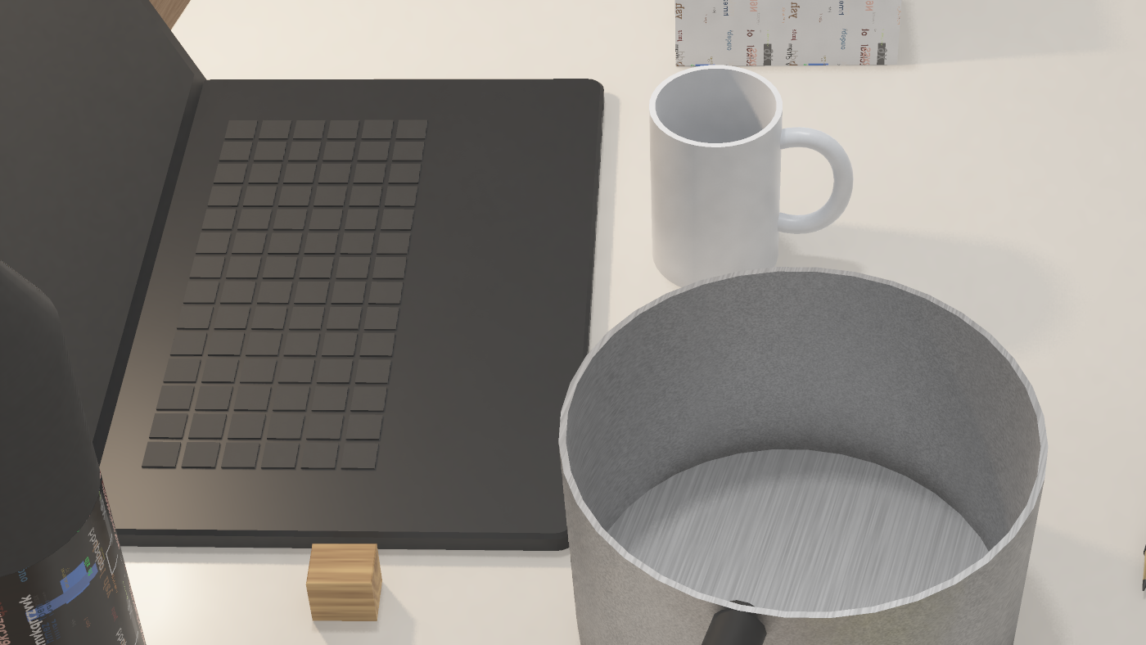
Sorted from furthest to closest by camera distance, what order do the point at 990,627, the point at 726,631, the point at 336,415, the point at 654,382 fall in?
the point at 336,415 > the point at 654,382 > the point at 990,627 > the point at 726,631

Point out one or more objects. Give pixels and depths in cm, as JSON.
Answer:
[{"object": "pot", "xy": [800, 469], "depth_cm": 107.6}, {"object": "block", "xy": [344, 582], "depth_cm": 100.7}]

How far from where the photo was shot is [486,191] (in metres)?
1.220

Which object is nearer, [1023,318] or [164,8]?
[1023,318]

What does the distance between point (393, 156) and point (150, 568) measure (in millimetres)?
295

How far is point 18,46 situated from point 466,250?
0.808 ft

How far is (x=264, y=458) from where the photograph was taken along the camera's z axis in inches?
42.60

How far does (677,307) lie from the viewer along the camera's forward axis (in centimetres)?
100.8

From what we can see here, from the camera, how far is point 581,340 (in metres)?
1.134

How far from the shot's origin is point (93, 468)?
86.9cm

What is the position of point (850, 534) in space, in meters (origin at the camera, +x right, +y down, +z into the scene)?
(0.127, 0.097, 1.045)

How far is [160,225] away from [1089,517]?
501 mm

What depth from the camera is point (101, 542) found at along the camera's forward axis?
2.896 feet

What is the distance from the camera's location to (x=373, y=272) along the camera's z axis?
1.175 m

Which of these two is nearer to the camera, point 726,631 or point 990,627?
point 726,631

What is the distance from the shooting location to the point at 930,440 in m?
1.044

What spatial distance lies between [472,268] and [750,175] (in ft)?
0.508

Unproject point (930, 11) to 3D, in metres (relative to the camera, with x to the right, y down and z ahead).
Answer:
(0.210, -0.182, 1.343)
